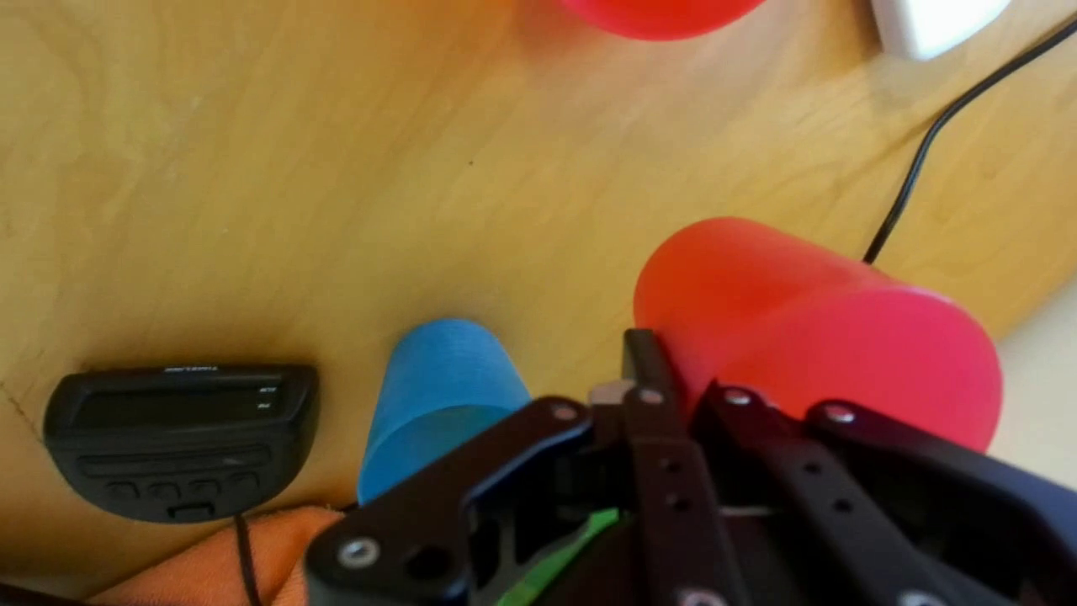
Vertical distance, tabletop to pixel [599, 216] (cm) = 0.0
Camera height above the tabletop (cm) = 26.4
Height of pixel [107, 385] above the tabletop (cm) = 1.6
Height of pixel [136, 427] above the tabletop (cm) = 3.7
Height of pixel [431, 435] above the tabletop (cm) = 8.6
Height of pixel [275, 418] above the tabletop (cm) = 3.6
